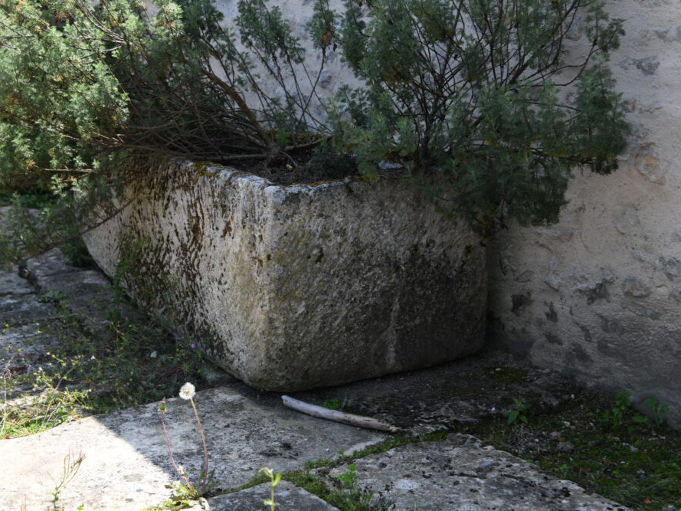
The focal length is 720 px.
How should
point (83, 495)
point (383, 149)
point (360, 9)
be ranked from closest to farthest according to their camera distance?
1. point (83, 495)
2. point (383, 149)
3. point (360, 9)

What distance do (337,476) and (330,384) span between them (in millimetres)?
667

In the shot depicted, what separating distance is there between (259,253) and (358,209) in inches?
15.8

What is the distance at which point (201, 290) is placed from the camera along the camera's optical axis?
9.79 feet

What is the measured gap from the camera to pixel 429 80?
2684 millimetres

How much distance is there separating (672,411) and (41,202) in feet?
14.0

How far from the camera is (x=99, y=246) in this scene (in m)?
3.96

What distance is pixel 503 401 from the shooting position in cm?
270

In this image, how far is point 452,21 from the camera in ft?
8.54

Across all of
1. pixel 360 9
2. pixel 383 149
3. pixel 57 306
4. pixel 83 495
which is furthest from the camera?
pixel 57 306

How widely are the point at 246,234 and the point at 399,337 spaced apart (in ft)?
2.44

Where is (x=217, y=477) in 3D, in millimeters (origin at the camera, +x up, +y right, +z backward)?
(-667, -368, -2154)

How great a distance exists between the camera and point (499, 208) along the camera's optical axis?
9.80ft

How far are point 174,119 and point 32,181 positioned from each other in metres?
0.99

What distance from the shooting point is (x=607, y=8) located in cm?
253

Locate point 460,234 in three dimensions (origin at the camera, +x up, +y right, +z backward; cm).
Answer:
(8, 48, -289)

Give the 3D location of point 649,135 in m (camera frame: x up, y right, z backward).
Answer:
(0.40, 1.04, -2.44)

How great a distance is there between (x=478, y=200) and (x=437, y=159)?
27 centimetres

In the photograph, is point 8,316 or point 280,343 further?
point 8,316

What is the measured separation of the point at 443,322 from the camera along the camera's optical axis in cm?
295

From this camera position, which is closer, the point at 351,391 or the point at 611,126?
the point at 611,126

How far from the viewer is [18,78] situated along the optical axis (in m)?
2.90
